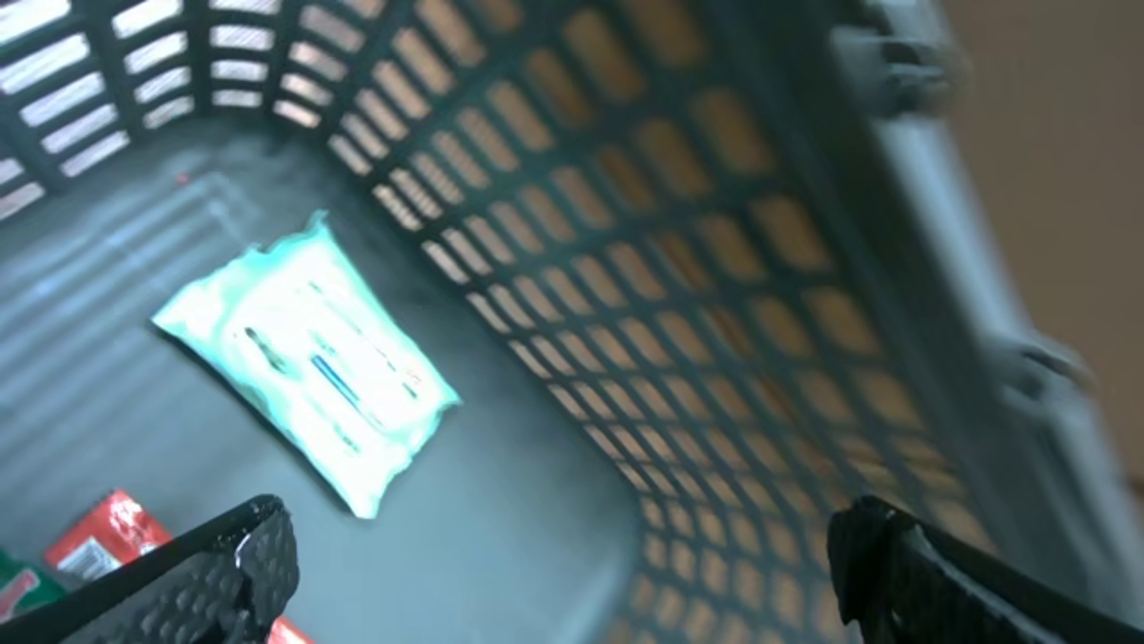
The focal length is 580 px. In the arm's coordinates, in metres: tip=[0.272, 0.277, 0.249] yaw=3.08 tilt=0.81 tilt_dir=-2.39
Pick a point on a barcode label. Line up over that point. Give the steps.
Barcode label: pixel (90, 562)
Going straight down, the gripper lands at: (307, 429)
Gap right in the image ≈ -0.074 m
Gap up in the image ≈ -0.051 m
Image right, in the arm's axes = (cos(yaw), sin(yaw)) = (cos(3.08), sin(3.08)) = (-0.998, 0.062)
Image up, in the arm's axes = (-sin(yaw), cos(yaw)) = (-0.062, -0.998)
Move = gap right × image right + gap up × image up = -0.074 × (-0.998, 0.062) + (-0.051) × (-0.062, -0.998) = (0.077, 0.046) m
New position = tip + move = (0.272, 0.277) + (0.077, 0.046) = (0.349, 0.323) m
Distance to move = √(0.077² + 0.046²) = 0.090 m
Already lined up (within 0.02 m)? 0.090 ≥ 0.02, so no
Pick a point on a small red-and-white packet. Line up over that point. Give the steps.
Small red-and-white packet: pixel (117, 533)
Going straight down, the gripper lands at: (307, 429)
Gap right in the image ≈ -0.067 m
Gap up in the image ≈ -0.041 m
Image right, in the arm's axes = (cos(yaw), sin(yaw)) = (cos(3.08), sin(3.08)) = (-0.998, 0.062)
Image up, in the arm's axes = (-sin(yaw), cos(yaw)) = (-0.062, -0.998)
Move = gap right × image right + gap up × image up = -0.067 × (-0.998, 0.062) + (-0.041) × (-0.062, -0.998) = (0.069, 0.037) m
New position = tip + move = (0.272, 0.277) + (0.069, 0.037) = (0.341, 0.314) m
Distance to move = √(0.069² + 0.037²) = 0.078 m
Already lined up (within 0.02 m)? 0.078 ≥ 0.02, so no
